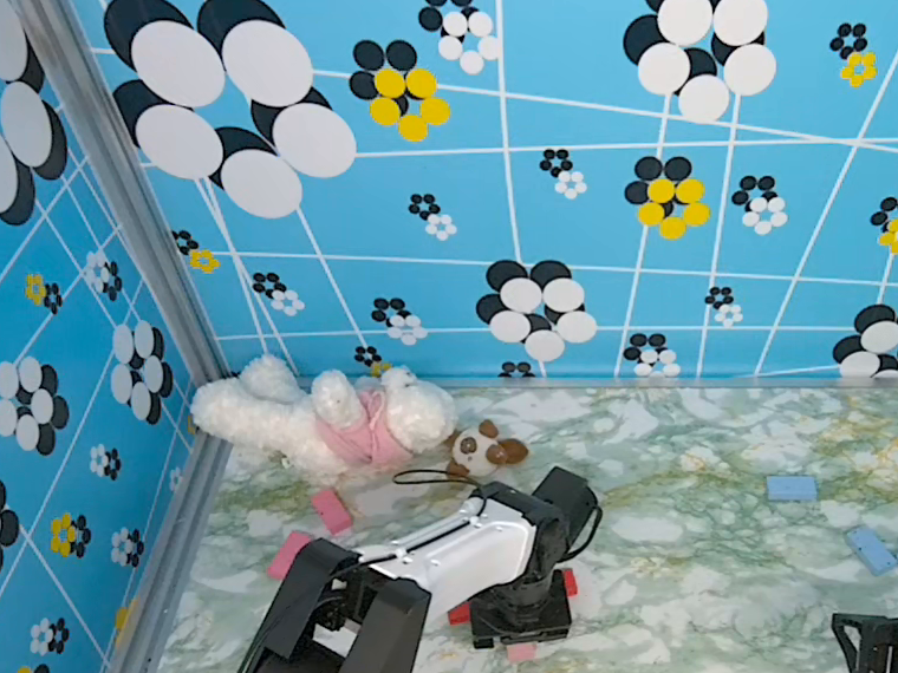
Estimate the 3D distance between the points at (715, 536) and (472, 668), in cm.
33.4
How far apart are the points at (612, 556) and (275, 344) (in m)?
0.57
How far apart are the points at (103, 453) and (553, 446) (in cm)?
53.7
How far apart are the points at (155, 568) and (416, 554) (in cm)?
65.8
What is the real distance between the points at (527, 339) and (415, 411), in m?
0.24
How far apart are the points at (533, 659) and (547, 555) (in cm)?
25.3
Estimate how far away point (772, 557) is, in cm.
104.7
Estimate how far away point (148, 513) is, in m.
1.11
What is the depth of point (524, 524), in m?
0.71
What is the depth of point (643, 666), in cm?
96.1
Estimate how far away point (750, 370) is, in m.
1.27
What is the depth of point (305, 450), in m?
1.06
